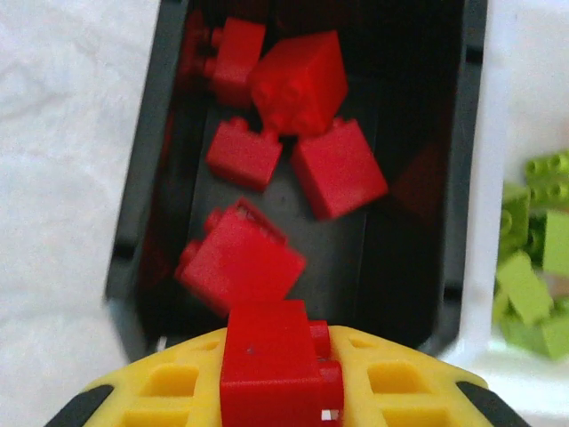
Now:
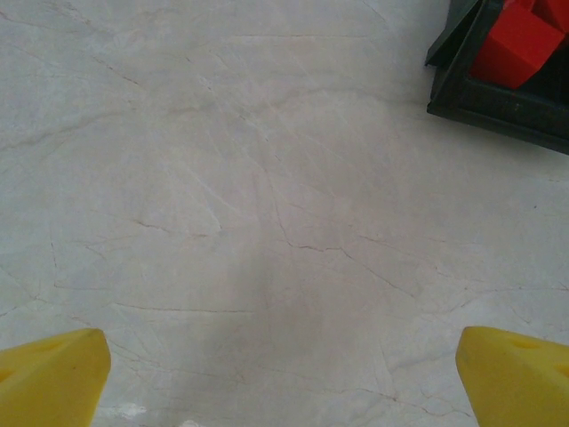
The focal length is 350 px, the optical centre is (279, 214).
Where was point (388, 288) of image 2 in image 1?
out of view
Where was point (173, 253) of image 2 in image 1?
out of view
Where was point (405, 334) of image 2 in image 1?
out of view
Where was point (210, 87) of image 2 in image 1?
out of view
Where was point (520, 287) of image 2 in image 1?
out of view
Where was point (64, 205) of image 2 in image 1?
out of view
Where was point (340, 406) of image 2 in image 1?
out of view
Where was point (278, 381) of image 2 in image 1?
out of view
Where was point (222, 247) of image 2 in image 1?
out of view
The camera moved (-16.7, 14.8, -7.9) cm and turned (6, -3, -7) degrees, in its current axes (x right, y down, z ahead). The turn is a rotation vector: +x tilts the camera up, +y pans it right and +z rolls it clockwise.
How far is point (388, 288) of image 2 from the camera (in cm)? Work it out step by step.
Same point in image 1: out of view, so can't triangulate
Estimated depth ≈ 23.7 cm
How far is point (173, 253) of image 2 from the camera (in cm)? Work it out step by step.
Same point in image 1: out of view, so can't triangulate
Estimated depth ≈ 22.9 cm
